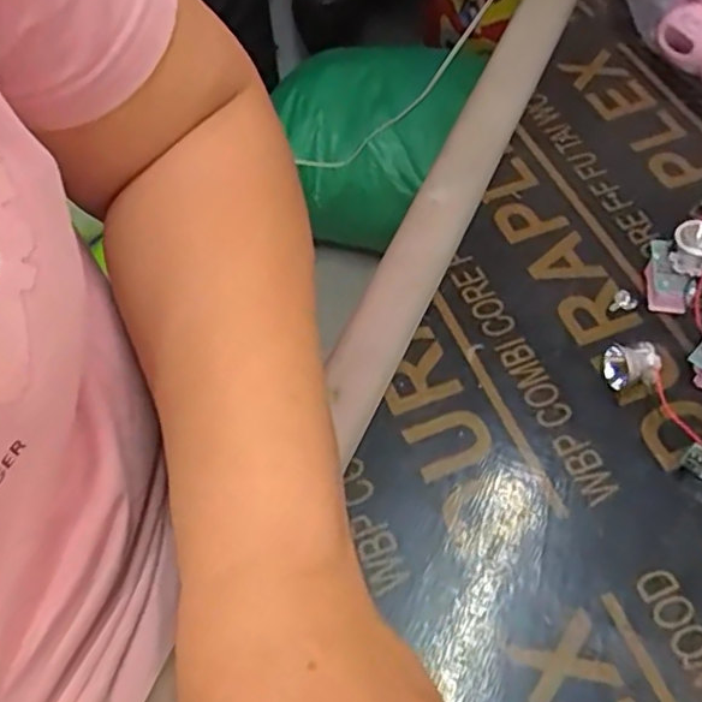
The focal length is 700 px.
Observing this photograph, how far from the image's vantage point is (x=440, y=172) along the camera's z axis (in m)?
0.398

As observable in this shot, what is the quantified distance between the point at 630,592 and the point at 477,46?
1.125 m

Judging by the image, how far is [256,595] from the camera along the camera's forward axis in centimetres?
22.7

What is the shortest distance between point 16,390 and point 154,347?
0.084m

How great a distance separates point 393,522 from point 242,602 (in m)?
0.091

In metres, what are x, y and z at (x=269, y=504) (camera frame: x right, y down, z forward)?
(-0.028, 0.052, 0.239)

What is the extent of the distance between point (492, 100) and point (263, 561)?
0.313 metres

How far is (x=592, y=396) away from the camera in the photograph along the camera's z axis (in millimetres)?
327

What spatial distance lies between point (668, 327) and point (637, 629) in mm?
149

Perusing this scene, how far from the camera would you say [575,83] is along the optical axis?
440 mm

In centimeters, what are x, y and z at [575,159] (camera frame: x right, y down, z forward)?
(13.1, -11.2, 40.6)

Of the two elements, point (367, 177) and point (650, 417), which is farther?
point (367, 177)

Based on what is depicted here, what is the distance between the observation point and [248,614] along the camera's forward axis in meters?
0.223

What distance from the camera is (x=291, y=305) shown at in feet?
0.943

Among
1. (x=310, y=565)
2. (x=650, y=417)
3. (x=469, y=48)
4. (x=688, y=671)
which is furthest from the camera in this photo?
(x=469, y=48)

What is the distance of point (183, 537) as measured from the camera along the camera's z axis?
25.2cm

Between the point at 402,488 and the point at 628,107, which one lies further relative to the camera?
the point at 628,107

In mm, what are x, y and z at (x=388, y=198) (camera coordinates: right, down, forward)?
(59, -236, 1082)

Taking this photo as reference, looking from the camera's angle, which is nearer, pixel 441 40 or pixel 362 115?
pixel 362 115

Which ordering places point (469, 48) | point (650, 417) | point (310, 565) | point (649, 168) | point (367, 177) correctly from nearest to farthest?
1. point (310, 565)
2. point (650, 417)
3. point (649, 168)
4. point (367, 177)
5. point (469, 48)

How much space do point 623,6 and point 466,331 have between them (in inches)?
11.58

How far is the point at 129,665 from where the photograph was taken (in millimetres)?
306

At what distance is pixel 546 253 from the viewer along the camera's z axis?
1.211 feet
